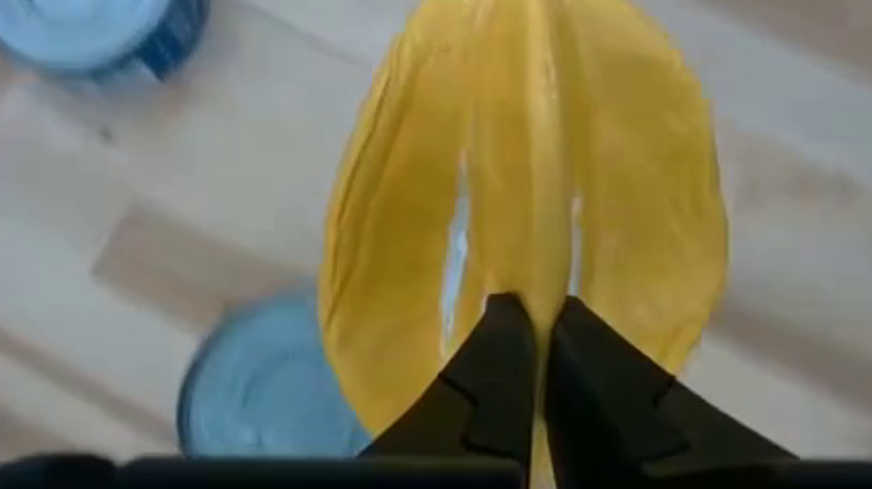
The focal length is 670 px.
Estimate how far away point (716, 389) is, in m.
0.27
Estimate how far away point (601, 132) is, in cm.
12.1
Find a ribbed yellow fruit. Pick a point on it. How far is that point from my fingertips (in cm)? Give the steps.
Where the fingertips would meet: pixel (535, 322), depth ≈ 10.9 cm
Ribbed yellow fruit: pixel (523, 206), depth ≈ 10.8 cm
Ahead = object depth - fingertip depth = 10.8 - 10.9 = -0.1 cm
Right of the fingertips ≈ -0.2 cm
Down from the fingertips ≈ -1.9 cm
Distance = √(ahead² + right² + down²) = √((-0.1)² + (-0.2)² + (-1.9)²) = 1.9 cm
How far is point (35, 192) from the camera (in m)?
0.28
